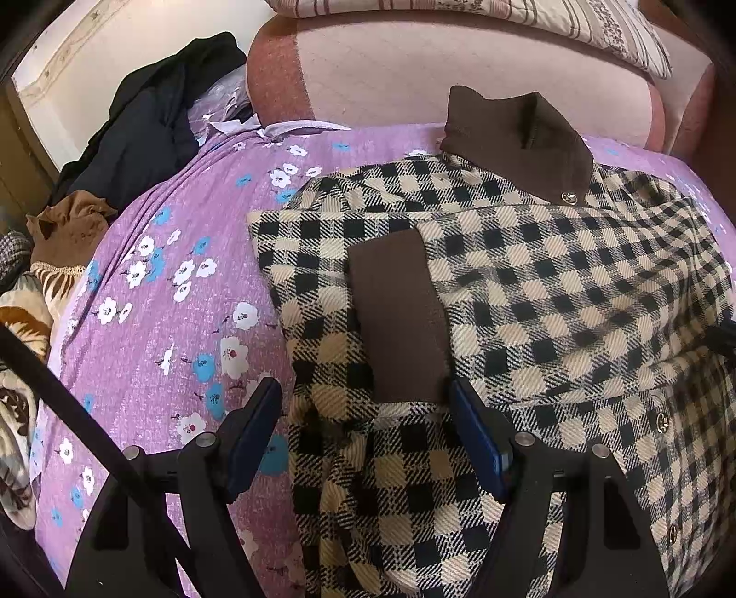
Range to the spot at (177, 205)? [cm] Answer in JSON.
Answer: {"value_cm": 25.5}
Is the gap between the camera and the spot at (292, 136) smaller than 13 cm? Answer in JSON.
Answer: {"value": false}
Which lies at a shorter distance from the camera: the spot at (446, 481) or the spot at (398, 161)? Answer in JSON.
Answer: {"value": "spot at (446, 481)"}
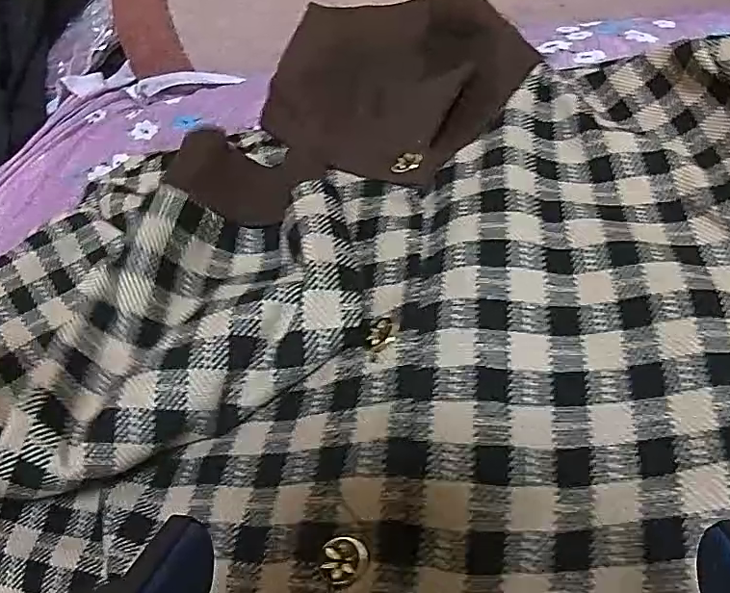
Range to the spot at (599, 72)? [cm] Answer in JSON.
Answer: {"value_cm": 29.3}
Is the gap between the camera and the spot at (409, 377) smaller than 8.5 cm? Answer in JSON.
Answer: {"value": false}
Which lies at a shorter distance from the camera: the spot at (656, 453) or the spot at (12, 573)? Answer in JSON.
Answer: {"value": "spot at (656, 453)"}
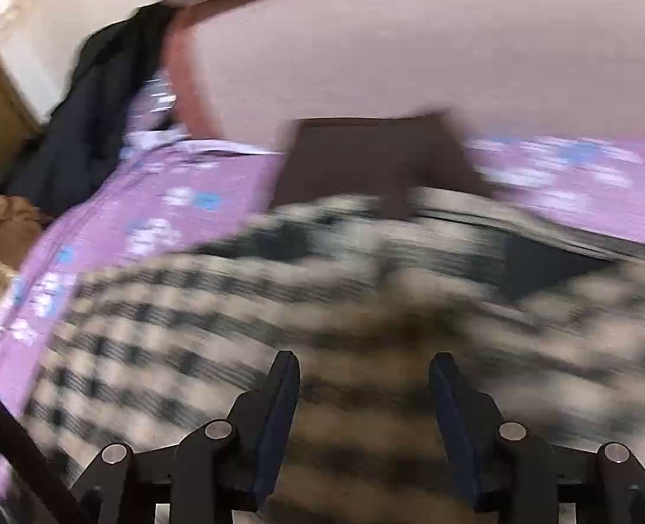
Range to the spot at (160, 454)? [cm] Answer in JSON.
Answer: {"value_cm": 7.3}
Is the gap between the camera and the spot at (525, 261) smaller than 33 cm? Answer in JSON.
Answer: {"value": true}
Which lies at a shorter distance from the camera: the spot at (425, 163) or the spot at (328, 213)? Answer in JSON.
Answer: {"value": "spot at (425, 163)"}
